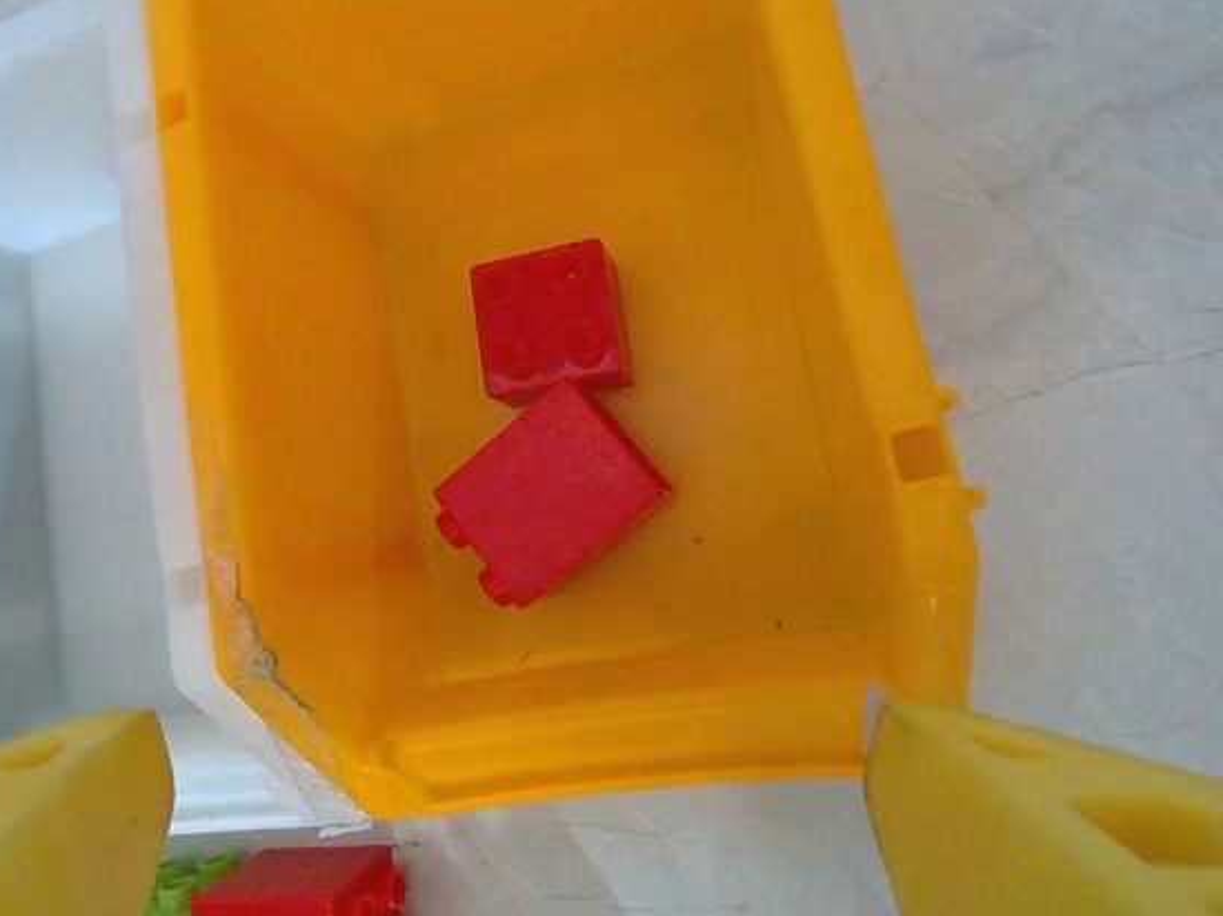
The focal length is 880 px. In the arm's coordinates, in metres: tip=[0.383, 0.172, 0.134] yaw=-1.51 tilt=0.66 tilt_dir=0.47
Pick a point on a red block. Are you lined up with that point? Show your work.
Red block: pixel (548, 496)
Where the gripper would land, going straight down: (649, 648)
Error right in the picture ≈ -0.017 m
Error up in the picture ≈ 0.032 m
Picture right, in the arm's axes = (cos(yaw), sin(yaw)) = (cos(-1.51), sin(-1.51)) = (0.061, -0.998)
Picture up, in the arm's axes = (-sin(yaw), cos(yaw)) = (0.998, 0.061)
Move = error right · picture right + error up · picture up = -0.017 · (0.061, -0.998) + 0.032 · (0.998, 0.061) = (0.031, 0.019) m
New position = tip + move = (0.383, 0.172) + (0.031, 0.019) = (0.414, 0.191) m
Distance to move = √(0.031² + 0.019²) = 0.036 m
Lined up (within 0.02 m)? 0.036 ≥ 0.02, so no
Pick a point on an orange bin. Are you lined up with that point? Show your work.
Orange bin: pixel (419, 85)
Where the gripper would land, going straight down: (649, 648)
Error right in the picture ≈ -0.050 m
Error up in the picture ≈ 0.133 m
Picture right, in the arm's axes = (cos(yaw), sin(yaw)) = (cos(-1.51), sin(-1.51)) = (0.061, -0.998)
Picture up, in the arm's axes = (-sin(yaw), cos(yaw)) = (0.998, 0.061)
Move = error right · picture right + error up · picture up = -0.050 · (0.061, -0.998) + 0.133 · (0.998, 0.061) = (0.130, 0.058) m
New position = tip + move = (0.383, 0.172) + (0.130, 0.058) = (0.513, 0.230) m
Distance to move = √(0.130² + 0.058²) = 0.142 m
Lined up (within 0.02 m)? 0.142 ≥ 0.02, so no
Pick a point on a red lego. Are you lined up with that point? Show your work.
Red lego: pixel (305, 899)
Where the gripper would land, going straight down: (649, 648)
Error right in the picture ≈ -0.079 m
Error up in the picture ≈ -0.056 m
Picture right, in the arm's axes = (cos(yaw), sin(yaw)) = (cos(-1.51), sin(-1.51)) = (0.061, -0.998)
Picture up, in the arm's axes = (-sin(yaw), cos(yaw)) = (0.998, 0.061)
Move = error right · picture right + error up · picture up = -0.079 · (0.061, -0.998) + (-0.056) · (0.998, 0.061) = (-0.061, 0.075) m
New position = tip + move = (0.383, 0.172) + (-0.061, 0.075) = (0.322, 0.247) m
Distance to move = √((-0.061)² + 0.075²) = 0.097 m
Lined up (within 0.02 m)? 0.097 ≥ 0.02, so no
